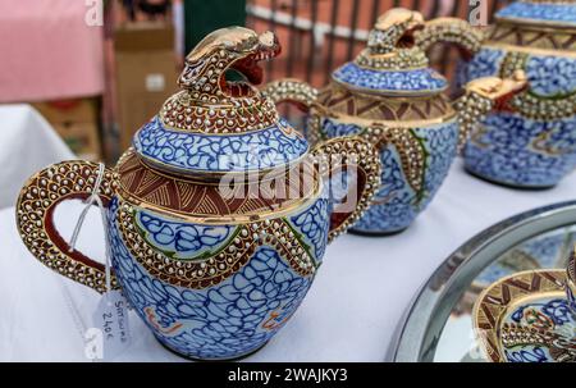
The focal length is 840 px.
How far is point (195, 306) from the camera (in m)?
0.389
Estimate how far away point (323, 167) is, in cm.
42.1
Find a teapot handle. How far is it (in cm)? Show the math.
Location: (44, 218)
Edges: (56, 164), (68, 277)
Size in the image = sqrt((68 - 56)^2 + (277 - 164)^2) = 114 px
Real size: about 5.3 cm
Depth = focal length * real size / size in the image = 840 * 5.3 / 114 = 39.1 cm
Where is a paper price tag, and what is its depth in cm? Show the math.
Location: (113, 324)
Edges: (112, 291), (113, 357)
Size in the image = sqrt((113 - 112)^2 + (357 - 291)^2) = 66 px
Real size: about 3.3 cm
Depth = focal length * real size / size in the image = 840 * 3.3 / 66 = 42.0 cm
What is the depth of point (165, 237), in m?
0.371
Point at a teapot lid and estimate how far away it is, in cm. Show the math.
Location: (222, 113)
Edges: (178, 172), (275, 39)
Size in the image = sqrt((275 - 178)^2 + (172 - 39)^2) = 165 px
Real size: about 7.6 cm
Depth = focal length * real size / size in the image = 840 * 7.6 / 165 = 38.7 cm
